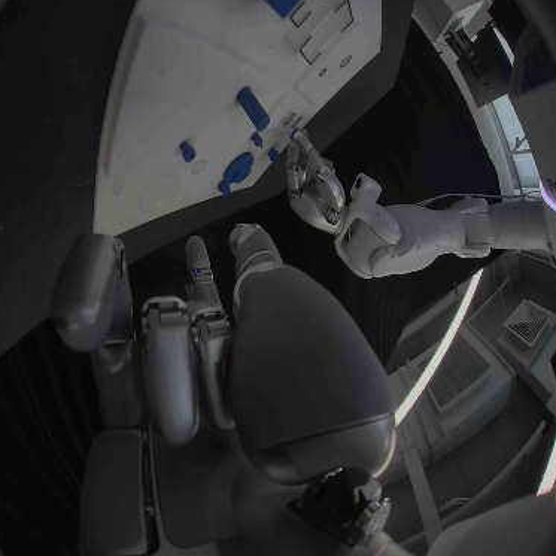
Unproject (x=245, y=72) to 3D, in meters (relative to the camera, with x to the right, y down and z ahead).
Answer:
(-0.024, -0.148, 0.143)

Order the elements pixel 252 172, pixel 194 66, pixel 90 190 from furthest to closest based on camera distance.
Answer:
pixel 252 172 → pixel 90 190 → pixel 194 66

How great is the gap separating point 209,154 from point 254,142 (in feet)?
0.31

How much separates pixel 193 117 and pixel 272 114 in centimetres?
14.4

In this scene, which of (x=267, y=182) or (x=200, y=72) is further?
(x=267, y=182)

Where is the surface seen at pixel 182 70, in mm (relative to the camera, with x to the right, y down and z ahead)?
(-62, -116, 100)

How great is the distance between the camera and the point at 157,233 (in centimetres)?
31.6

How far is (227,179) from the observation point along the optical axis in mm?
320

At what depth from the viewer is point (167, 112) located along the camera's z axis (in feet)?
0.40

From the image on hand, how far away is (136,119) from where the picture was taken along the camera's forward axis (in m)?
0.10

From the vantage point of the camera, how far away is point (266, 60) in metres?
0.16

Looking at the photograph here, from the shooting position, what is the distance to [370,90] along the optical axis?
1.436 feet

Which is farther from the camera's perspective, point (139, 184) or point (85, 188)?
point (139, 184)

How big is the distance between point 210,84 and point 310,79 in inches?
6.68

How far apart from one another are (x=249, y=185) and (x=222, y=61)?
355 mm

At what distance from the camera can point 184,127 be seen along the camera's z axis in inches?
5.83

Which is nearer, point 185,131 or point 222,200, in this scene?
point 185,131

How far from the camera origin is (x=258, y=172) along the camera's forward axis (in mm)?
432

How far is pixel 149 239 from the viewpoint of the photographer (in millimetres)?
307

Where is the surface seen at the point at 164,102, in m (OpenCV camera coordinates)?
(-0.080, -0.106, 0.111)

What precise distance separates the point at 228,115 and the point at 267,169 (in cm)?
30.8

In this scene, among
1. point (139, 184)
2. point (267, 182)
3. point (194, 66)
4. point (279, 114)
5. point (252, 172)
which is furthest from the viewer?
point (267, 182)

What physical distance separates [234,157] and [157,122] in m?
0.19
